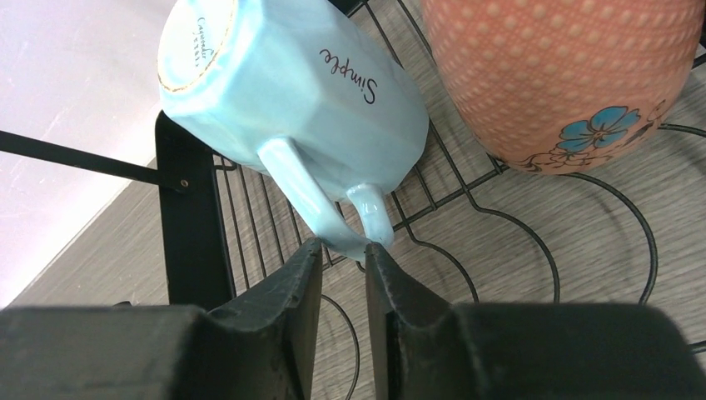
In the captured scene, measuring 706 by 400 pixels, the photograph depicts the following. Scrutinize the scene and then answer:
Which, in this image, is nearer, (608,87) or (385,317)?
(385,317)

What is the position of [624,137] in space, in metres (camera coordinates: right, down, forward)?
(0.101, -0.024, 0.131)

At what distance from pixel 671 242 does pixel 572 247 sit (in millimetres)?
35

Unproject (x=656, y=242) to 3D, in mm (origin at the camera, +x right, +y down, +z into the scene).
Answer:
(129, 16, 149)

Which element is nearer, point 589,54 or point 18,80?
point 589,54

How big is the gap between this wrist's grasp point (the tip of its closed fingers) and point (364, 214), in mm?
21

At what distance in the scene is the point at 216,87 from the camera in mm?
114

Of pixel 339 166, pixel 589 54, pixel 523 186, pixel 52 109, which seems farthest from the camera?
pixel 52 109

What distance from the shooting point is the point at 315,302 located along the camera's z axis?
0.118 meters

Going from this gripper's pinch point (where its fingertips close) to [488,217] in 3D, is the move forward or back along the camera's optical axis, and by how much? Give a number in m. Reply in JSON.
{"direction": "forward", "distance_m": 0.040}

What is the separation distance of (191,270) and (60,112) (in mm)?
253

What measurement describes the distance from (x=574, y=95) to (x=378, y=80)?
7.2 centimetres

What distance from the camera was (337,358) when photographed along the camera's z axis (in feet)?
0.740

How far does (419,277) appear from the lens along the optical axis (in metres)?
0.205

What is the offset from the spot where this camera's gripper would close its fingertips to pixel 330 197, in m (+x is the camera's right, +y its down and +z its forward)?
(-0.005, -0.021, 0.019)

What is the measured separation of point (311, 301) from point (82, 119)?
0.386 m

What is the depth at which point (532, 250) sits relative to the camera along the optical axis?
6.89 inches

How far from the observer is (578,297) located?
6.35 inches

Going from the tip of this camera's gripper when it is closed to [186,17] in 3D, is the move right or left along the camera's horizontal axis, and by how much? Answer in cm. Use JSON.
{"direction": "left", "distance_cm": 5.6}

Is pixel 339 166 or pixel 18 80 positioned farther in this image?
pixel 18 80

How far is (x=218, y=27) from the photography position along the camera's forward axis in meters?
0.115

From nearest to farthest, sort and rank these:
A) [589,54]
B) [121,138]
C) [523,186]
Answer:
[589,54], [523,186], [121,138]

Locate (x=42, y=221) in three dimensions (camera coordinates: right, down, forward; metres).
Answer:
(-0.411, 0.023, 0.479)

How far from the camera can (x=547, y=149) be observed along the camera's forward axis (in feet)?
0.445

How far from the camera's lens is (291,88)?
0.121 metres

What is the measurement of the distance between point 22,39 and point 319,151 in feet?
1.021

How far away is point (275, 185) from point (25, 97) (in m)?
0.257
